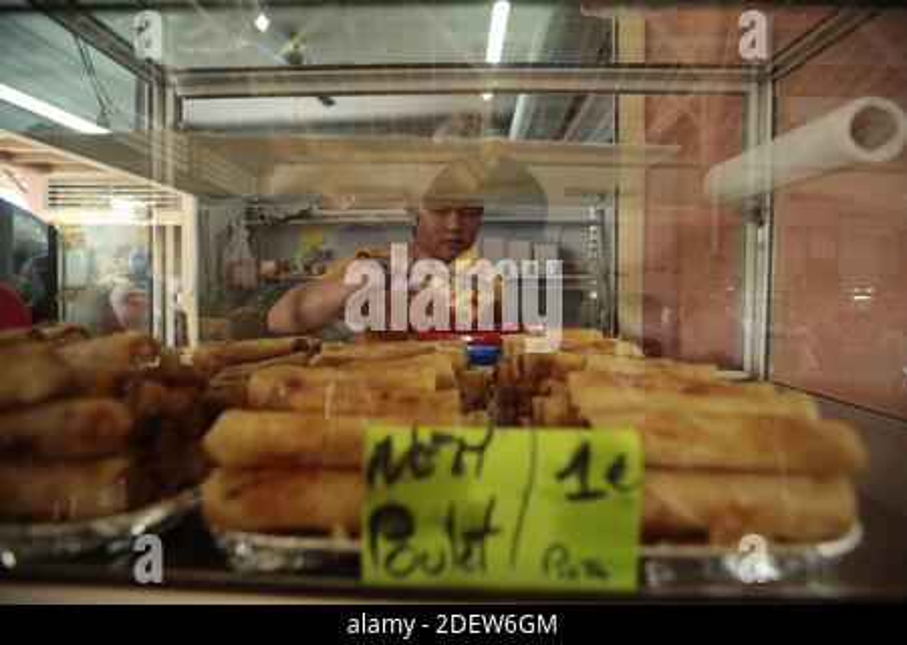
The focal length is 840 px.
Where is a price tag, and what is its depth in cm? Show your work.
Pixel: (500, 506)
Opposite edges: (363, 506), (637, 508)
Apparent size = √((637 − 363)² + (508 − 506)²) = 274 px
Real size ≈ 10.4 cm
Depth = focal length × real size / apparent size = 840 × 10.4 / 274 = 31.9 cm
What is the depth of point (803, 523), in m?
0.322
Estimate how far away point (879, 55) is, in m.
0.452
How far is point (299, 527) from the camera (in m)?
0.330
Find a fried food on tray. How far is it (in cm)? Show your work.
Pixel: (740, 442)
Opposite edges: (589, 424), (865, 454)
Apparent size = √((865 − 589)² + (454 − 424)²) = 278 px
Real size ≈ 10.9 cm
Depth = focal length × real size / apparent size = 840 × 10.9 / 278 = 32.9 cm
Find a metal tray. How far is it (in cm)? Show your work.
Pixel: (652, 555)
Opposite edges: (216, 543), (845, 555)
Apparent size = √((845 − 216)² + (555 − 543)²) = 629 px
Real size ≈ 24.3 cm
Depth = focal length × real size / apparent size = 840 × 24.3 / 629 = 32.5 cm
